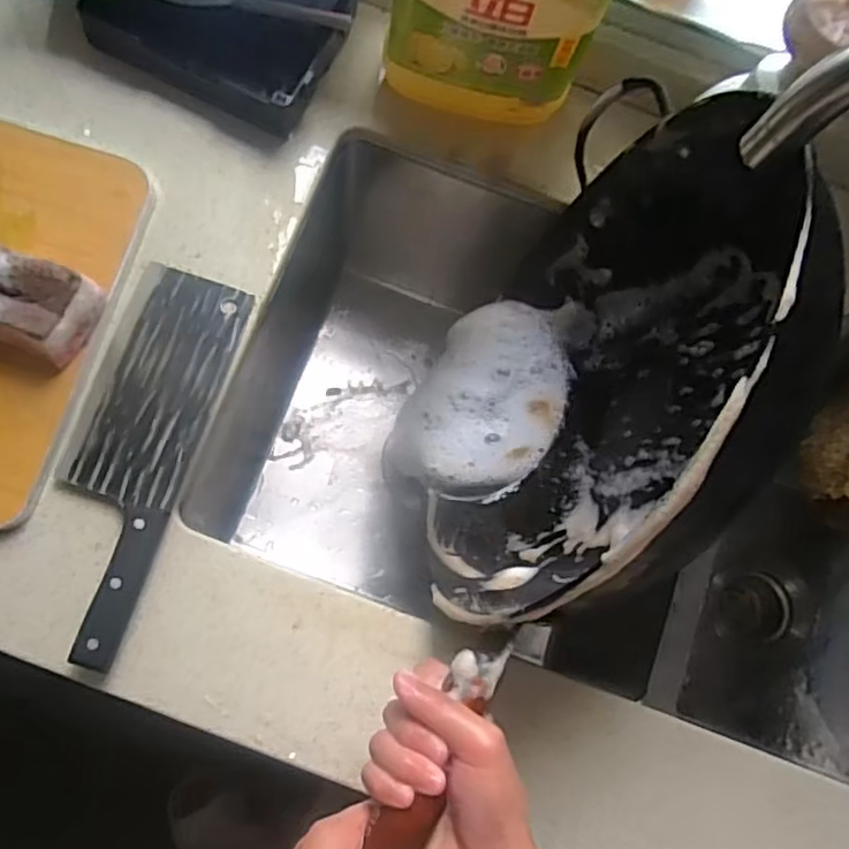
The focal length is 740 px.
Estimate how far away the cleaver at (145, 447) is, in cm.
53.0
